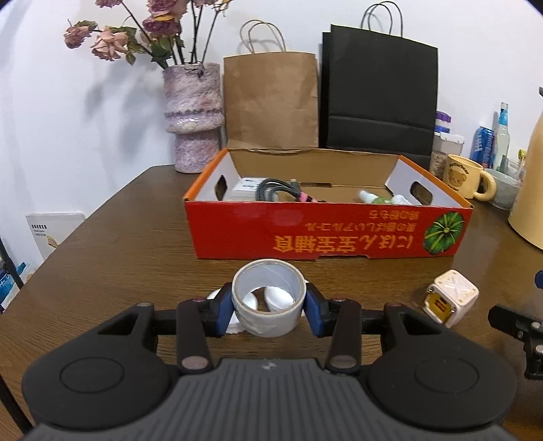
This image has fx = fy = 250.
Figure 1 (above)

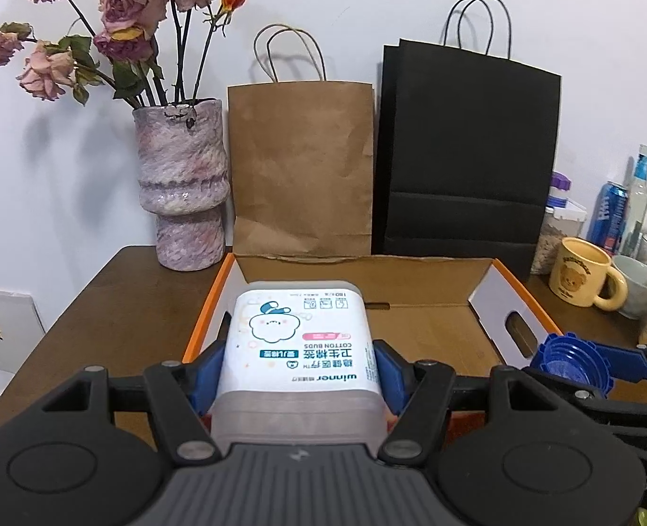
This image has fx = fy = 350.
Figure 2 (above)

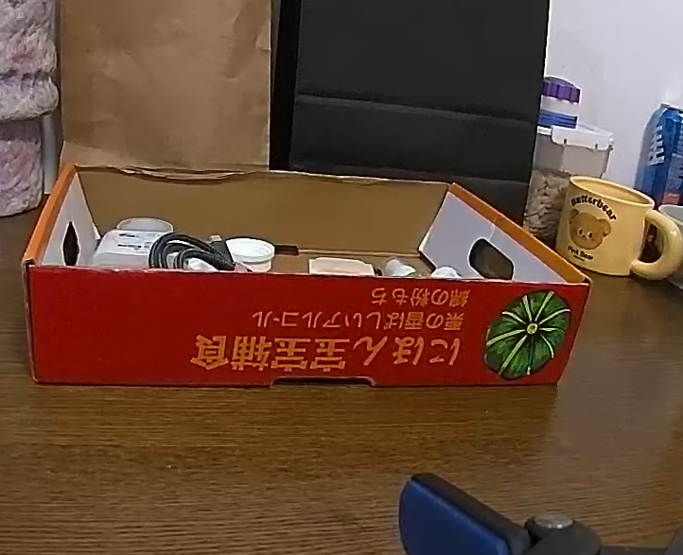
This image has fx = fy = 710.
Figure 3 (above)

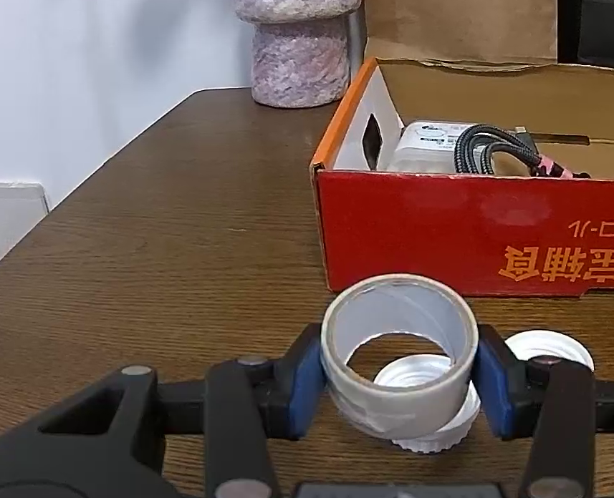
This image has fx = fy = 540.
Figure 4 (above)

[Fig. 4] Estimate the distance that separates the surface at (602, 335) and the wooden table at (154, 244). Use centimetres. 26.9 centimeters
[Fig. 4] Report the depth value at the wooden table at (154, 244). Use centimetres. 34.1 centimeters
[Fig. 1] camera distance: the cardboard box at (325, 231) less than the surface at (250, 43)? yes
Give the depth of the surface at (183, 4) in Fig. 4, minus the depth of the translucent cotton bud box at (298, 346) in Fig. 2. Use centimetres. 49.4 centimeters
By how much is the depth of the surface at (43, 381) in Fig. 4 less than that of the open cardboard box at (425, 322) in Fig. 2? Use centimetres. 17.2 centimeters
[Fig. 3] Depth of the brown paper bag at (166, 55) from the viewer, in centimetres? 63.6 centimeters
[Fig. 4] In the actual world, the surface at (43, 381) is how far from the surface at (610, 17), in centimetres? 53.8 centimeters
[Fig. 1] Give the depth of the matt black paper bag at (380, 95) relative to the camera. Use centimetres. 43.6 centimeters
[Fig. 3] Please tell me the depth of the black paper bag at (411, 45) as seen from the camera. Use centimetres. 64.5 centimeters
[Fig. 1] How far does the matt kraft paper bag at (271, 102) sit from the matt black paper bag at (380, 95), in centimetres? 23.2 centimeters
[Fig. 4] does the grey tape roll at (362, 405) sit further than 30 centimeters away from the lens no
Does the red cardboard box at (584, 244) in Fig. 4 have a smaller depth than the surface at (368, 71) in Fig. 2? yes
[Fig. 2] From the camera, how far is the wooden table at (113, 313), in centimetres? 39.6 centimeters
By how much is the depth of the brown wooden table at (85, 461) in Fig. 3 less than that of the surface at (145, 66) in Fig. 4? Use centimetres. 37.9 centimeters
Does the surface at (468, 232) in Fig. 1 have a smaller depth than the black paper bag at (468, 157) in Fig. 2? yes
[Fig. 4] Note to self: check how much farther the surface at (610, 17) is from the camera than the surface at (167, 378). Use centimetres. 17.6 centimeters
